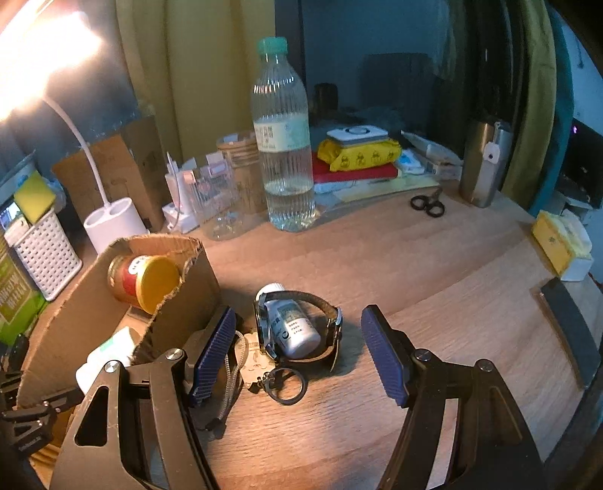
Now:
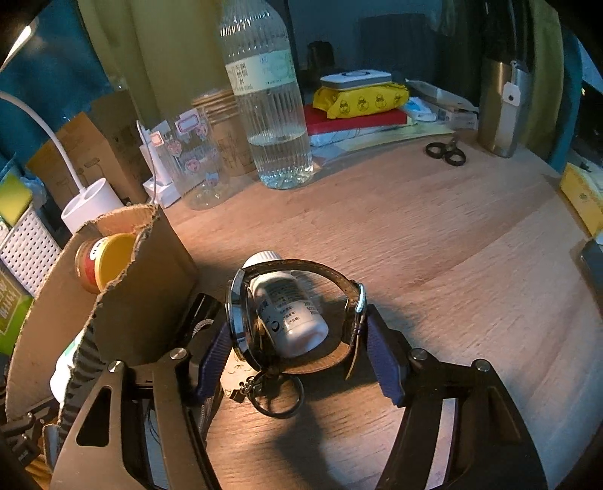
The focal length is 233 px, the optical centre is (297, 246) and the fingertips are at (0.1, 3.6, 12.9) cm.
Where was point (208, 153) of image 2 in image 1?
[225, 191]
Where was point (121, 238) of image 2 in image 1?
[162, 260]
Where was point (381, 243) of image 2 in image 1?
[364, 282]
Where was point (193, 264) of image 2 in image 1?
[218, 288]
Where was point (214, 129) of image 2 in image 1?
[235, 172]
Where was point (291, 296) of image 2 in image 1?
[296, 315]
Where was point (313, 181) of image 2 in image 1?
[314, 227]
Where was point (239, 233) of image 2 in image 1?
[253, 266]
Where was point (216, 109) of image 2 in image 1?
[238, 155]
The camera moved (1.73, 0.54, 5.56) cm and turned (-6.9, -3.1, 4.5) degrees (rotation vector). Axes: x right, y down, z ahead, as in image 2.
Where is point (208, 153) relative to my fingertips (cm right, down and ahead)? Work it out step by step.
In image 1: (225, 191)
Lens distortion: too large to triangulate
Estimated depth ≈ 20.8 cm
Right of the camera ≈ -9.0 cm
Down from the camera ≈ -9.3 cm
Offset = (right, down, depth) − fingertips = (-9.0, -9.3, 20.8) − (0.1, 3.6, 12.9) = (-9.1, -12.9, 7.9) cm
Would the fingertips close on that exact spot? no
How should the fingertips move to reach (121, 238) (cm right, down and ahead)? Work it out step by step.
In image 1: (162, 260)
Lens distortion: too large to triangulate
Estimated depth ≈ 14.3 cm
Right of the camera ≈ -13.7 cm
Down from the camera ≈ -0.6 cm
Offset = (right, down, depth) − fingertips = (-13.7, -0.6, 14.3) − (0.1, 3.6, 12.9) = (-13.8, -4.2, 1.4) cm
Would the fingertips close on that exact spot? no
